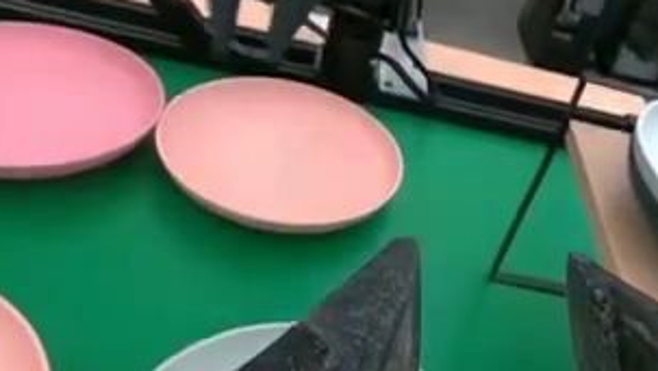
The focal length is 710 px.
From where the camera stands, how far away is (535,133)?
2.268 feet

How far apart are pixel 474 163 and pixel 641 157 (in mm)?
314

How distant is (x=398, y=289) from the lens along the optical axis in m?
0.086

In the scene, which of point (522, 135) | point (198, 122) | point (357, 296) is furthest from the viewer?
point (522, 135)

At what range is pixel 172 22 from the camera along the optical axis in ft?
2.131

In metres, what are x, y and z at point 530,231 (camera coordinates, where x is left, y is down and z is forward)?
(-0.170, 0.038, 0.578)

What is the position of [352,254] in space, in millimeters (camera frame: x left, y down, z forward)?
(-18, 49, 509)

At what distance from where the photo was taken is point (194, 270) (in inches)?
18.42

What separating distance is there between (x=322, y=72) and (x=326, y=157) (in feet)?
0.418

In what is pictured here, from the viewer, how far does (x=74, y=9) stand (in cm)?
68.1

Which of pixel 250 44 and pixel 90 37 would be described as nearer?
pixel 90 37

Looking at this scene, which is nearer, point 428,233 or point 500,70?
point 428,233

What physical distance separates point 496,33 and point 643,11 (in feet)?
2.026

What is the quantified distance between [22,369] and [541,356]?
12.22 inches

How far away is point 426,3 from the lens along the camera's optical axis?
299.5 centimetres

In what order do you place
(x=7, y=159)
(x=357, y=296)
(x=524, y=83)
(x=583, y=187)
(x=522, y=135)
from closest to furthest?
(x=357, y=296)
(x=583, y=187)
(x=7, y=159)
(x=522, y=135)
(x=524, y=83)

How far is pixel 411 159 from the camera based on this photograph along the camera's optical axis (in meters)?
0.625

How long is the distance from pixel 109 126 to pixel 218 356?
23.1 cm

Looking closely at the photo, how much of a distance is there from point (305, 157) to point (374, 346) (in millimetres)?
510

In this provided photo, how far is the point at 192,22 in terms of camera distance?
0.651 metres

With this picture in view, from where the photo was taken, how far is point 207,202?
1.622 feet

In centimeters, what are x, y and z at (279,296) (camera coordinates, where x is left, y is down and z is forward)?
(3.1, 7.1, 46.5)

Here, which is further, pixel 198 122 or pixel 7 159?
pixel 198 122
